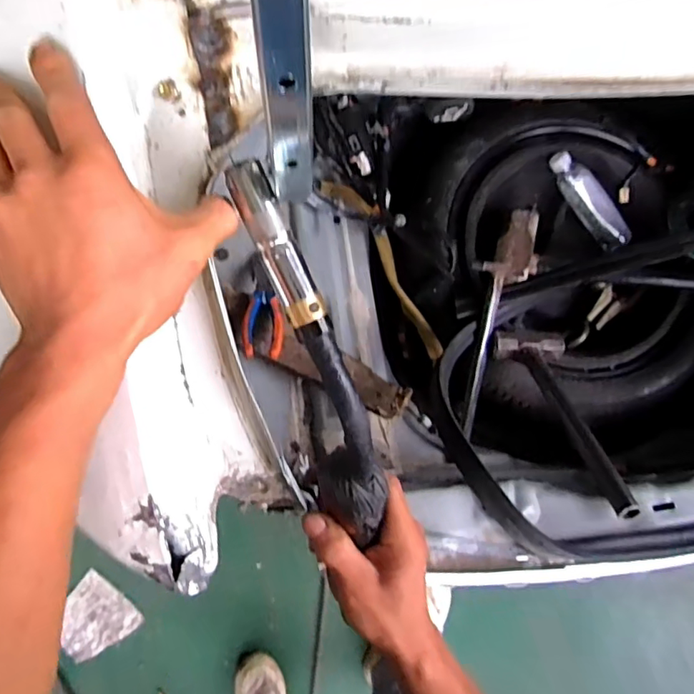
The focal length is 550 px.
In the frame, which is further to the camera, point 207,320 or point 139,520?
point 207,320

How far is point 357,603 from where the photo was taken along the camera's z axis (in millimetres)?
380

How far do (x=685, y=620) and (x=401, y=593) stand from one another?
4.421 feet

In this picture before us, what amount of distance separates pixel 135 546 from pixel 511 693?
1316 mm

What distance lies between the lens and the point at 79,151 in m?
0.257

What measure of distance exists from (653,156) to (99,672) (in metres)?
1.493

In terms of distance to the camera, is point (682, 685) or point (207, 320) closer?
point (207, 320)

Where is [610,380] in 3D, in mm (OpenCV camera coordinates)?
(415, 52, 874)

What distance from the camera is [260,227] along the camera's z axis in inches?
12.25

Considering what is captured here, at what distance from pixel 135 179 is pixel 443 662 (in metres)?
0.385

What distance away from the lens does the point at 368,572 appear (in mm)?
379

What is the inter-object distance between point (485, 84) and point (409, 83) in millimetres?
44

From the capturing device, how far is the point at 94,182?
0.825 feet

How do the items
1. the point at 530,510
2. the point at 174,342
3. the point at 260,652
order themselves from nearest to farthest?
the point at 174,342, the point at 530,510, the point at 260,652

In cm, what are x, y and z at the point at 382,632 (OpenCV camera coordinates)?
(2.4, 19.7, 38.3)

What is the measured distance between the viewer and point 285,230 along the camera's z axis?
0.314 meters

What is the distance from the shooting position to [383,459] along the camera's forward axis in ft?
2.726

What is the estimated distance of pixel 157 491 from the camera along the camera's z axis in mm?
301

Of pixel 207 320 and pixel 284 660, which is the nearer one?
pixel 207 320

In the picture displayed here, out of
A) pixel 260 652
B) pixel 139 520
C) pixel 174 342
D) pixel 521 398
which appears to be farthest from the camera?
pixel 260 652

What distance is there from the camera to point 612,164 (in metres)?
0.937

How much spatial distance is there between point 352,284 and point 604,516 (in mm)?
476

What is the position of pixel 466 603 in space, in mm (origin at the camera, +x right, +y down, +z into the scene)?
(285, 610, 1319)
